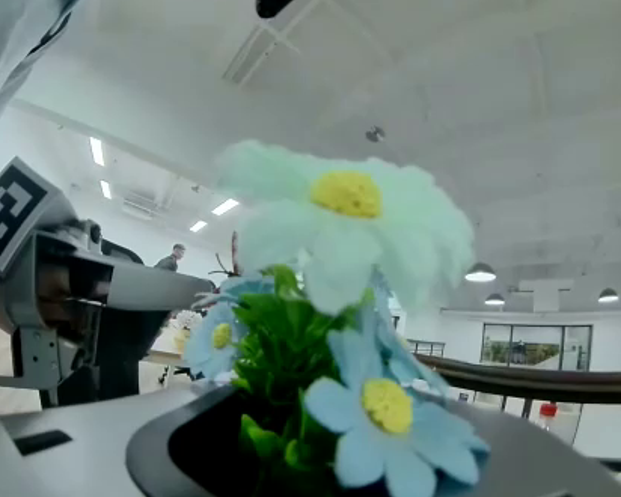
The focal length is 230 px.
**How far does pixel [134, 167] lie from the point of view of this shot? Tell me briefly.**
Around 4.30 m.

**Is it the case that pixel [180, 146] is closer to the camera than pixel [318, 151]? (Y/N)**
Y

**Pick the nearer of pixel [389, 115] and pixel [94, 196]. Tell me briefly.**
Pixel [389, 115], by the look of it.

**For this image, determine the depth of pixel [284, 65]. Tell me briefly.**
Somewhere near 2.09 m.

